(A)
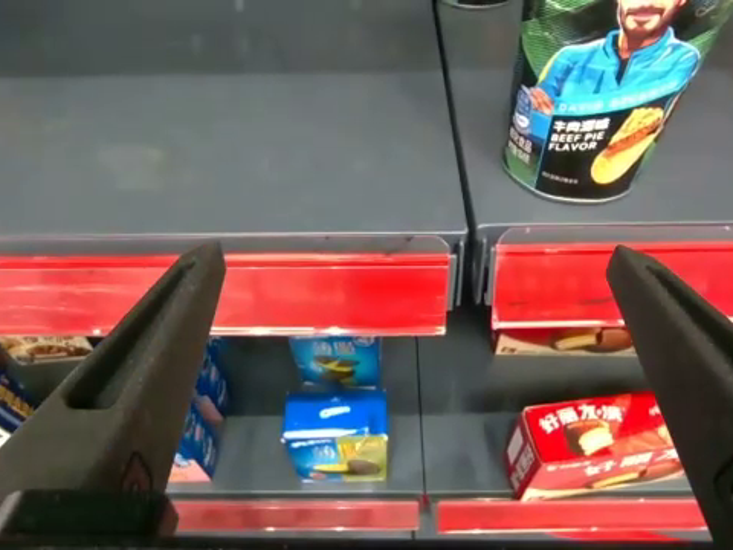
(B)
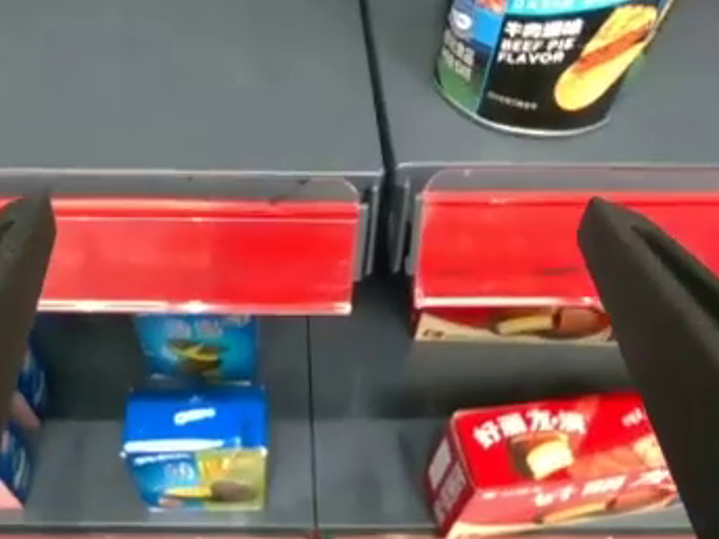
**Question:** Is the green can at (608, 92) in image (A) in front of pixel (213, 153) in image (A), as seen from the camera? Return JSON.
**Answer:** {"result": true}

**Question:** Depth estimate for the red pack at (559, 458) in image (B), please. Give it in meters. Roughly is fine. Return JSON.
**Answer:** {"result_m": 0.50}

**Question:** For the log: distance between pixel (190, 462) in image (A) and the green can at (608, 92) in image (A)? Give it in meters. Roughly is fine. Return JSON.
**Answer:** {"result_m": 0.50}

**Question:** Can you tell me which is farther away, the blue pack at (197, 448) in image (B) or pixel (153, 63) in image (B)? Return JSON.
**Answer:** {"result": "blue pack at (197, 448) in image (B)"}

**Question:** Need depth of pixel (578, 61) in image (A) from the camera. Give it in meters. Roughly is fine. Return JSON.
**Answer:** {"result_m": 0.19}

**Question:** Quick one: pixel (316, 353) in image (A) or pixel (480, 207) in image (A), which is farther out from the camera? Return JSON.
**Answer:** {"result": "pixel (316, 353) in image (A)"}

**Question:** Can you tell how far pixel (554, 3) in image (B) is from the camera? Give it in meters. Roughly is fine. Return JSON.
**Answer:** {"result_m": 0.20}

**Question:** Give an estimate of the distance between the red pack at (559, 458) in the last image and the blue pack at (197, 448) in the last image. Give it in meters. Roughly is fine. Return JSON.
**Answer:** {"result_m": 0.25}

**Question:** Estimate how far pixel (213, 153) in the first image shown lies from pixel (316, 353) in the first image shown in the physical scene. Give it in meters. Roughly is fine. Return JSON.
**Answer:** {"result_m": 0.33}

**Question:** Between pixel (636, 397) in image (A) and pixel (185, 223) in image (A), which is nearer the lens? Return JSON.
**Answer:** {"result": "pixel (185, 223) in image (A)"}

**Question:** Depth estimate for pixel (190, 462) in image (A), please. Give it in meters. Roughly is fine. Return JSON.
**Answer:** {"result_m": 0.51}

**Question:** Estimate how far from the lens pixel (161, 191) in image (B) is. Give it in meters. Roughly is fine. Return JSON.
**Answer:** {"result_m": 0.22}

